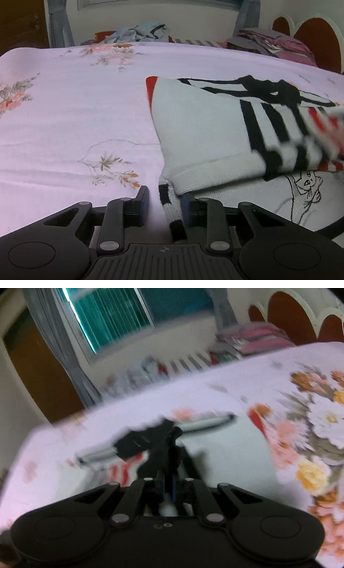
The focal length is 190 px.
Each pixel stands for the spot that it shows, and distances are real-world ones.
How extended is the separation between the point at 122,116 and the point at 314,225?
0.838 feet

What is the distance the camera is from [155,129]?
217 millimetres

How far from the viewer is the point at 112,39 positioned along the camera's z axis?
106.6 cm

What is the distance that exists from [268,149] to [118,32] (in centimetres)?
127.5

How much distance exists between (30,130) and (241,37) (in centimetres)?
157.3

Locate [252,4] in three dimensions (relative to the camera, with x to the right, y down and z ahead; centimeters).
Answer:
(84.8, -140.1, 145.3)

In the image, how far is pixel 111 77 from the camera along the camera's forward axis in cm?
31.3

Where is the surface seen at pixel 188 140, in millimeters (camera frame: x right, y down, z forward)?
(17, 1, 192)

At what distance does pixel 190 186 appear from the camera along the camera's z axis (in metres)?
0.149

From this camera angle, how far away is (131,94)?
10.75 inches

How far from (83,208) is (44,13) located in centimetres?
204.5

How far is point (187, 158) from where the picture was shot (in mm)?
173

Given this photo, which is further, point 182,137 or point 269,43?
point 269,43

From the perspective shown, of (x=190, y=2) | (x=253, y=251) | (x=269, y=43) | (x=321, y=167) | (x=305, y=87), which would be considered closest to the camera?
(x=253, y=251)

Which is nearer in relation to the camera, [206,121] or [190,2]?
[206,121]

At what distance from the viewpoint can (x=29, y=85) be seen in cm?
27.6

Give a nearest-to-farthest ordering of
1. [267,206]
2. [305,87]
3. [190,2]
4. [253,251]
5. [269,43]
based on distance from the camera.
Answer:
1. [253,251]
2. [267,206]
3. [305,87]
4. [269,43]
5. [190,2]

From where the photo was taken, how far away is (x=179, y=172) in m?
0.161

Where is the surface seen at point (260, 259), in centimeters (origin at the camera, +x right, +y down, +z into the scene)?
(3.0, 3.9, 4.9)

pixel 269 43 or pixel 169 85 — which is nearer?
pixel 169 85

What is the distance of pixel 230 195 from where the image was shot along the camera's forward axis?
0.150 meters

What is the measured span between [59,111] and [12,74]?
251 mm

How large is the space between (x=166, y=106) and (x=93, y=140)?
0.318ft
